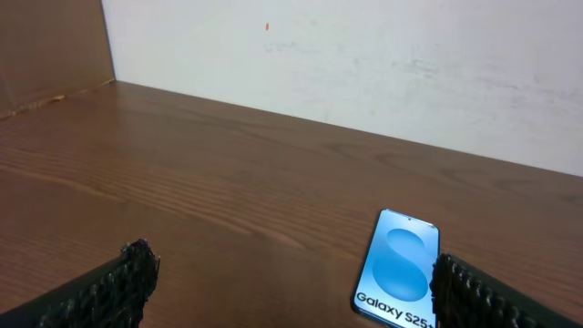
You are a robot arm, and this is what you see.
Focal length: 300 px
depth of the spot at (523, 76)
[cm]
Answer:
Depth: 50.4 cm.
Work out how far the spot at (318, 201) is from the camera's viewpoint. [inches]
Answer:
Around 15.6 in.
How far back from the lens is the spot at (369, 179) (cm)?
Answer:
Approximately 46.2 cm.
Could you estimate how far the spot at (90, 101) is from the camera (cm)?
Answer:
The camera is 57.1 cm from the spot at (90, 101).
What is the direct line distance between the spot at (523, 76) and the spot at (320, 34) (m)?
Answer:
Somewhere around 0.360 m.
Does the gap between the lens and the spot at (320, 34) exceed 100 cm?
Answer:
No
